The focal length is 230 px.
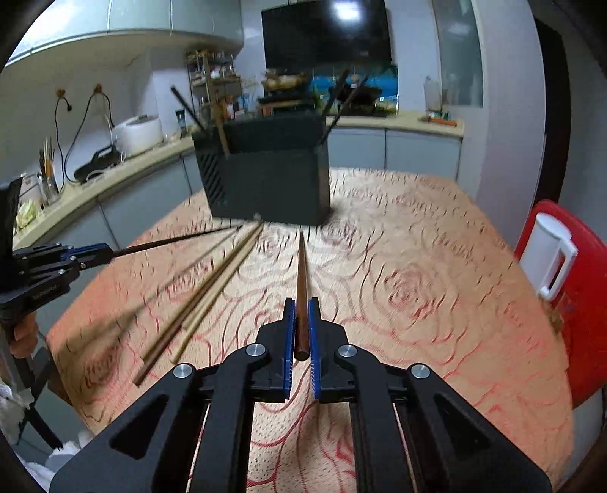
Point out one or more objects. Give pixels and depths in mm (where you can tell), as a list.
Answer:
- brown chopstick (301, 280)
- rose-patterned tablecloth (417, 288): 227 mm

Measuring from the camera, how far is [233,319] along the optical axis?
0.217m

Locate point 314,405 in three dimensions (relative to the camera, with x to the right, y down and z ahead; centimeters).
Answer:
(0.9, 11.4, 14.2)

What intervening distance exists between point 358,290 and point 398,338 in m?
0.069

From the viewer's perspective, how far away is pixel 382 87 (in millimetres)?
1230

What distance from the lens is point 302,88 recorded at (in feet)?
3.849

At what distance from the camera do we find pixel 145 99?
3.118 feet

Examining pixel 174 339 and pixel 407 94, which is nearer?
pixel 174 339

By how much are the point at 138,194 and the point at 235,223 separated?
1.915ft

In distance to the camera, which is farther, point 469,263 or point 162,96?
point 162,96

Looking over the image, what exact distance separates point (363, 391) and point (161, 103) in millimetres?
1546

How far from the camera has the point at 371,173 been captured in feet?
1.781

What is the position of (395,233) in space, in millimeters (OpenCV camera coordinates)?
(135, -22, 317)

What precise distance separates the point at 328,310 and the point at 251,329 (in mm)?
75

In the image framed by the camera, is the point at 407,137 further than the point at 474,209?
Yes

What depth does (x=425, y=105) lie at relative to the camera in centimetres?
120.3

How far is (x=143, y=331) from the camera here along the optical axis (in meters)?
0.202

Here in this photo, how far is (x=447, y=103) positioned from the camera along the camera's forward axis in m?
1.000
